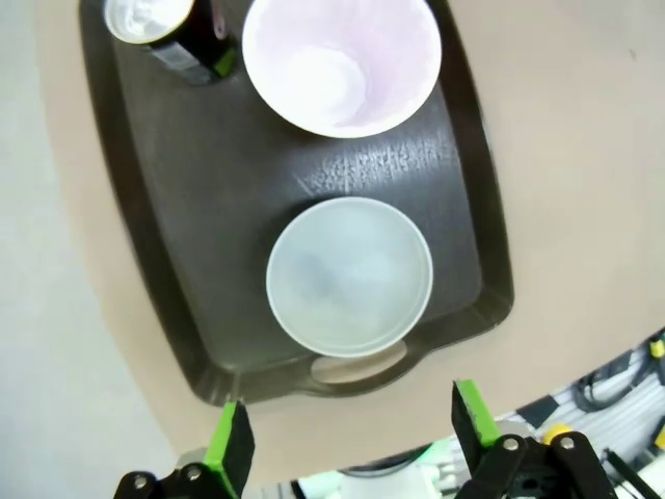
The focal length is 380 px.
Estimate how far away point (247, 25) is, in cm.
15.5
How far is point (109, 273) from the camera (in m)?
0.285
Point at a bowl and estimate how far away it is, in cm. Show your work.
Location: (348, 276)
Edges: (283, 329), (424, 239)
Span in the image = √((424 - 283)² + (329 - 239)²) = 167 px
Real span ≈ 11.3 cm
Distance = focal length · real span / span in the image = 380 · 11.3 / 167 = 25.7 cm
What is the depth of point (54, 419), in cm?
31.5
